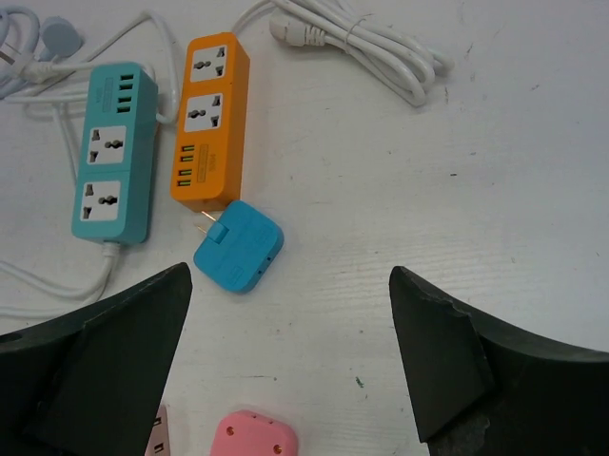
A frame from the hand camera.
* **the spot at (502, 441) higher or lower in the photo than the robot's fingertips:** Lower
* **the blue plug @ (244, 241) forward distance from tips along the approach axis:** 9.6 cm
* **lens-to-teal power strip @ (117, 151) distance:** 31.0 cm
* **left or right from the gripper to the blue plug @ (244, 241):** Left
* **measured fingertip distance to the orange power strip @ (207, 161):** 18.4 cm
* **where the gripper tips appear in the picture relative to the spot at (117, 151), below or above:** Below
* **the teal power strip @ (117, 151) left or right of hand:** Left
